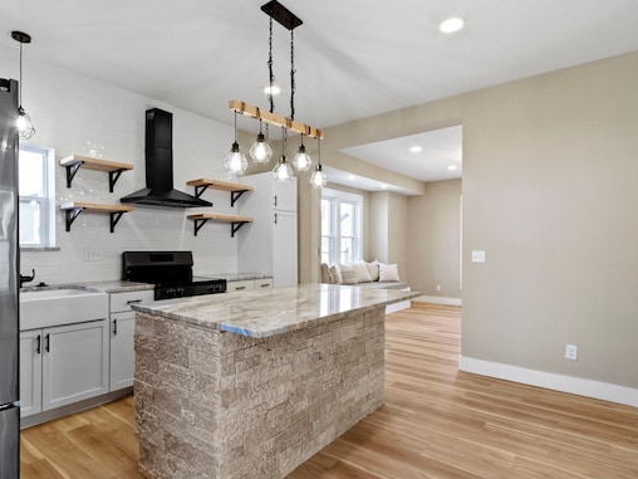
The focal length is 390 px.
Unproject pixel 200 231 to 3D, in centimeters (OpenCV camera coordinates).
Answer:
(-134, -8, 436)

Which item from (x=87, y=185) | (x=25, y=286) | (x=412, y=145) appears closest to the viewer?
(x=25, y=286)

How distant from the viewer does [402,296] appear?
2545mm

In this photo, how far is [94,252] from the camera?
340 centimetres

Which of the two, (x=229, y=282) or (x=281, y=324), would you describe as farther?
(x=229, y=282)

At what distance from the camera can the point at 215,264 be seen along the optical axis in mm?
4544

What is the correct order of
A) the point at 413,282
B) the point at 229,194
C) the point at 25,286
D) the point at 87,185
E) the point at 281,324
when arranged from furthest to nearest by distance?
the point at 413,282, the point at 229,194, the point at 87,185, the point at 25,286, the point at 281,324

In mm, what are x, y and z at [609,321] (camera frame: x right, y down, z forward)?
(2268, 643, 3214)

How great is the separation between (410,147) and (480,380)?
11.5ft

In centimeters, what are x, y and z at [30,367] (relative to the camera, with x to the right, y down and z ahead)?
(-190, 84, 247)

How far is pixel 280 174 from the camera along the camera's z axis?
267 cm

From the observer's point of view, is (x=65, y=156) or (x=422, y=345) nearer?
(x=65, y=156)

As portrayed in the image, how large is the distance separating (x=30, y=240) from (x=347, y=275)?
5137 millimetres

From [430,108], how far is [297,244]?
220cm

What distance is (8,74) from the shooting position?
285 centimetres

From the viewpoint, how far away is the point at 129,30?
8.79ft

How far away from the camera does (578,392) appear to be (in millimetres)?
3314

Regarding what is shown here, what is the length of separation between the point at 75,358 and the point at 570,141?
4.21 meters

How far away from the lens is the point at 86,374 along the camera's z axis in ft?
9.02

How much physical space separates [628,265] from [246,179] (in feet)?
12.4

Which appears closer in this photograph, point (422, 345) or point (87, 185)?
point (87, 185)

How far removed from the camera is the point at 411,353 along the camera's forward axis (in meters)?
4.45

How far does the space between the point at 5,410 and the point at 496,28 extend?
3338 millimetres
